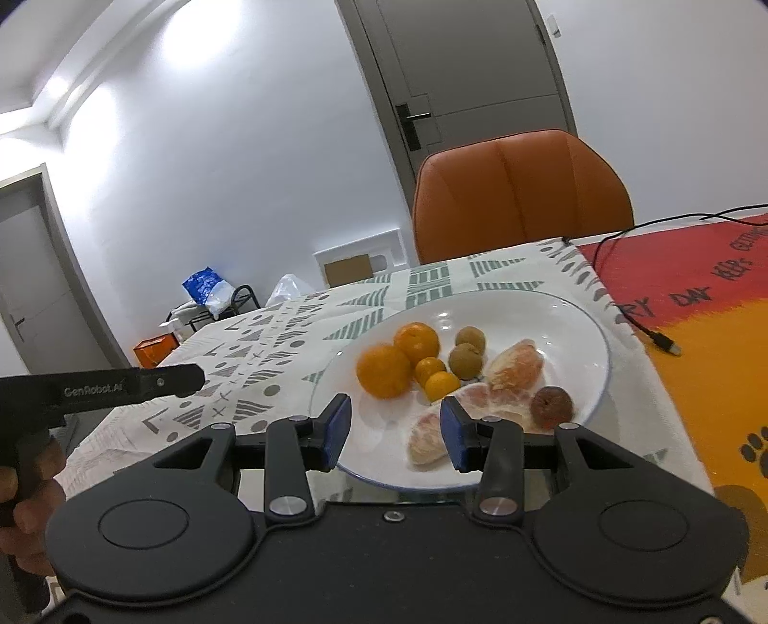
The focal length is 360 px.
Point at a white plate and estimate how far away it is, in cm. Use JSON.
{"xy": [569, 339], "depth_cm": 23.2}
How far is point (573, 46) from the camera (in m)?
0.984
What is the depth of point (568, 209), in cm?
68.1
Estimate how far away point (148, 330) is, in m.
2.262
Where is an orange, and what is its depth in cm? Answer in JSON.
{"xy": [382, 367], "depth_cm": 26.5}
